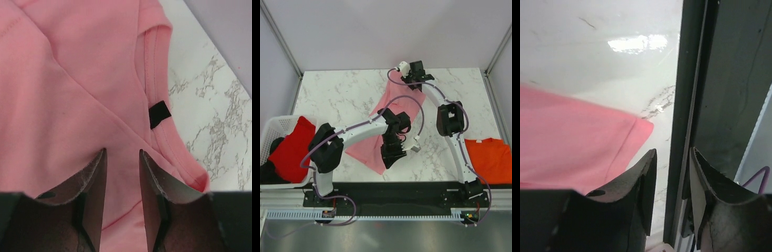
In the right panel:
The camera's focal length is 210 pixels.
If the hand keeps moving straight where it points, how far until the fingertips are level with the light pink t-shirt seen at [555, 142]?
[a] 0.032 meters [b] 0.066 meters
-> [a]
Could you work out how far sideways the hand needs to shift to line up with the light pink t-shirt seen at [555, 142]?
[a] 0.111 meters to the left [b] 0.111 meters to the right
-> [a]
